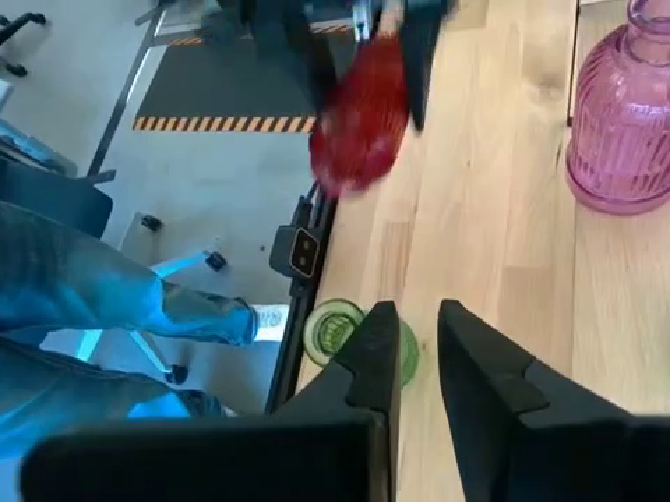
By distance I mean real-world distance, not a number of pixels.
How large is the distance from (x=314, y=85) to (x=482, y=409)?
9.23 inches

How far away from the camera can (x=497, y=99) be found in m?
0.49

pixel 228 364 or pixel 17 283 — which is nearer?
pixel 17 283

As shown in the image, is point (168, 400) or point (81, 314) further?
point (168, 400)

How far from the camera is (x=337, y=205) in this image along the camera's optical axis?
1.728 ft

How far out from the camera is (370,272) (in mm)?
477

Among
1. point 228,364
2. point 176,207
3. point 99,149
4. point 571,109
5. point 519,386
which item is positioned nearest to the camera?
point 519,386

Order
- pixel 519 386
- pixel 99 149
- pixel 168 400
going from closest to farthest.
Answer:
pixel 519 386 < pixel 168 400 < pixel 99 149

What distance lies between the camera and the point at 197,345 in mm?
1499

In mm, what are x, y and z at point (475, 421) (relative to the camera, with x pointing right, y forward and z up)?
(24, 74, -29)

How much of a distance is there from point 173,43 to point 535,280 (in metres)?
2.27

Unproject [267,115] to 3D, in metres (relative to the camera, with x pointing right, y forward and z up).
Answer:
(-0.259, 1.768, 0.529)

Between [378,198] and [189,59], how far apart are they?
1.94m

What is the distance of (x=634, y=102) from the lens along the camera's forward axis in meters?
0.20

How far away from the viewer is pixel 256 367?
1387 millimetres

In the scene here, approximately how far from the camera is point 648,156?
214 mm

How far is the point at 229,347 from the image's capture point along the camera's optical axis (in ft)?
4.76

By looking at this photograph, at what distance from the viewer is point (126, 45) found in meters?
2.32

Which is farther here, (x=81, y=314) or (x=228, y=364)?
(x=228, y=364)

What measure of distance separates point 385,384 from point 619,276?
24.0cm

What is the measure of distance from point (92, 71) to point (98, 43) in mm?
200

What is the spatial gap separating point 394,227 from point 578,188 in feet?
0.76

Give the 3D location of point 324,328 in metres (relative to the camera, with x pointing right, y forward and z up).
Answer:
(-0.007, 0.329, -0.056)
